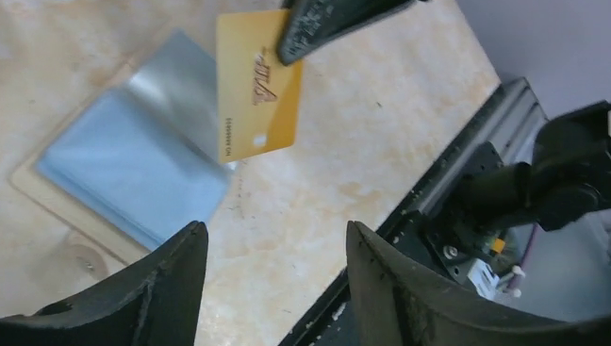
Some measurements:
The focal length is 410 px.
The range from the camera to the spot at (x=29, y=207) is 20.2 cm.
Out of the spot at (x=557, y=92) and the spot at (x=419, y=334), the one further from the camera is the spot at (x=557, y=92).
The camera's distance to the spot at (x=234, y=37) comes out to 20.1 cm.
Of the spot at (x=490, y=141) and the spot at (x=305, y=283), the one with the larger depth is the spot at (x=490, y=141).
The camera's distance to the spot at (x=30, y=88) comes out to 21.7 cm.
From the spot at (x=305, y=283) to the spot at (x=419, y=334) it is 23.1 cm.
Going straight from the spot at (x=234, y=37) to the spot at (x=30, y=88) covers 12.2 cm.
